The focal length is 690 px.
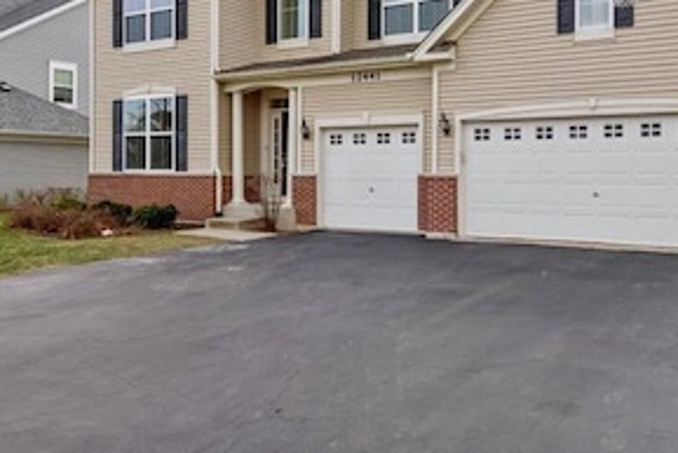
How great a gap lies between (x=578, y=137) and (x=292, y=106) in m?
7.12

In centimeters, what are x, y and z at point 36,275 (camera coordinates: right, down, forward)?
(-476, 77, 1192)

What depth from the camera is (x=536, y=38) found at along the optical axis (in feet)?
43.6

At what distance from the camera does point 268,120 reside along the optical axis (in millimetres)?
19094

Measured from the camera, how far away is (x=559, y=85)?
42.7ft

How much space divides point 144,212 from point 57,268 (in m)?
5.55

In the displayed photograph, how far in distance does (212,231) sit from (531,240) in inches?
309

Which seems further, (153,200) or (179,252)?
(153,200)

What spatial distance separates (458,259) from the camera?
38.6 ft

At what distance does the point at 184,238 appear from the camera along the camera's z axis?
16.2 metres

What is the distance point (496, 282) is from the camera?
9.69m

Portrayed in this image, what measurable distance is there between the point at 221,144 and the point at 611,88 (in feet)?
33.2

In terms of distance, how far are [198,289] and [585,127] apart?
7.73 m

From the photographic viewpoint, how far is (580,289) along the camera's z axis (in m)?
8.98

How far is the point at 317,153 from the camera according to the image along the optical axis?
661 inches

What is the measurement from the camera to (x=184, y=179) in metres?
18.8

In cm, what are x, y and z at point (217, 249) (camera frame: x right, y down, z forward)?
(-233, 44, 1420)

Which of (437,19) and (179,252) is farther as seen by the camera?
(437,19)

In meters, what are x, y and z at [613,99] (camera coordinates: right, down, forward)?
(5.16, -2.38, 12.34)

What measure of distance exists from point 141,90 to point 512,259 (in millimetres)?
12363
